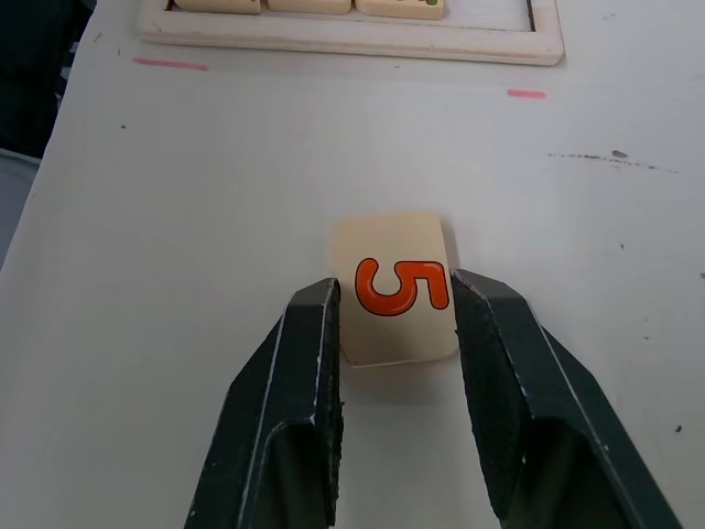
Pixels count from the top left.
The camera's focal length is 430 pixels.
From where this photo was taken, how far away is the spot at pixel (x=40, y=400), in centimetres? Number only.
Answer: 9.2
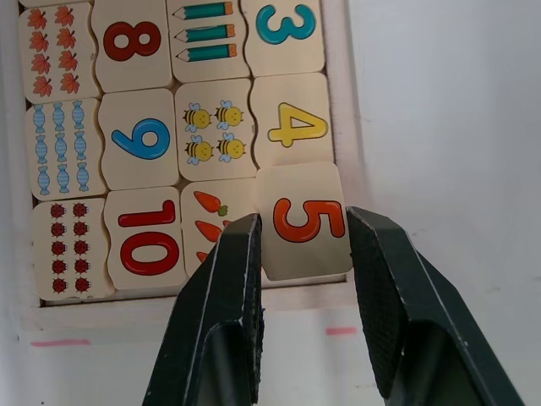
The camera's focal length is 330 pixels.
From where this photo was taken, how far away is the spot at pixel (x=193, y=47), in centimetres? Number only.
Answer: 11.8
